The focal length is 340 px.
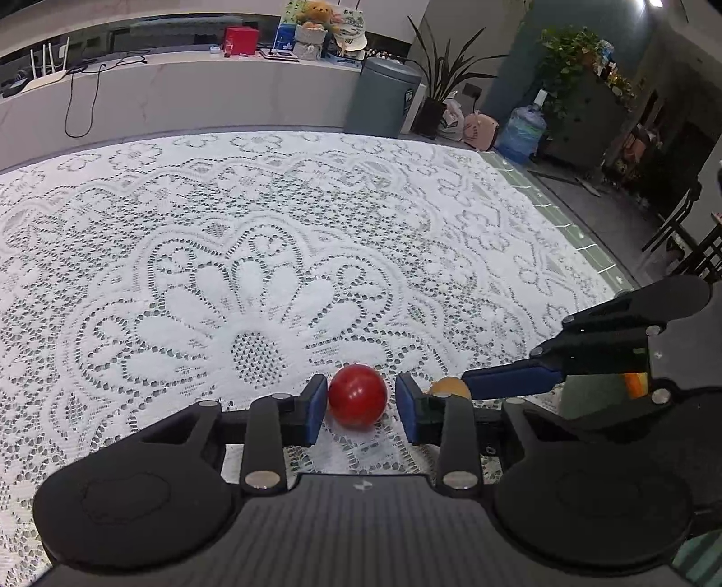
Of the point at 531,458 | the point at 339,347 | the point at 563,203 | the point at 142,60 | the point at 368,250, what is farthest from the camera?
the point at 563,203

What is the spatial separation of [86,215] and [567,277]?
0.49 meters

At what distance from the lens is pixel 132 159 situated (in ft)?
0.85

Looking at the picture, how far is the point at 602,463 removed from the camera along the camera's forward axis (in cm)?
5.2

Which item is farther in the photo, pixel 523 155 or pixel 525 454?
pixel 523 155

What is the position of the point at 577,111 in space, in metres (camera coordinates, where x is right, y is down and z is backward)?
(1.712, -1.508, -1.951)

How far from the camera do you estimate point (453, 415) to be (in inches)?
3.65

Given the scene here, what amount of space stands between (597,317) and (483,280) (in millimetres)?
145

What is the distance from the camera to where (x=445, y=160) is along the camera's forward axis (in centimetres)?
45.1

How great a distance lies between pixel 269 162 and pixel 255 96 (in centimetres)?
114.2

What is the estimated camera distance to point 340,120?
140.2cm

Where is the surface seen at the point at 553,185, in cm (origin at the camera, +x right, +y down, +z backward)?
(136.6, -83.0, -203.4)

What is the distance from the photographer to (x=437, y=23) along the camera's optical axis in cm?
134.8

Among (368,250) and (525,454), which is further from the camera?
(368,250)

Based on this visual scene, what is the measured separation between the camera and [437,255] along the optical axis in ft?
0.93

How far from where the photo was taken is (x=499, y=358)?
0.751 ft

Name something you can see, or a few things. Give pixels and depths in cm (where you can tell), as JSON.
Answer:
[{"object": "long white counter", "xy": [181, 90], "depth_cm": 97.2}, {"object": "grey bin", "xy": [384, 97], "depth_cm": 120.0}, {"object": "brown fruit", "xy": [445, 386]}, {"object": "round red fruit", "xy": [358, 401], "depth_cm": 15.4}, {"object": "water bottle", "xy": [519, 131]}, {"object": "white lace tablecloth", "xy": [253, 253]}]

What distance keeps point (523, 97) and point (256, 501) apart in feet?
9.19
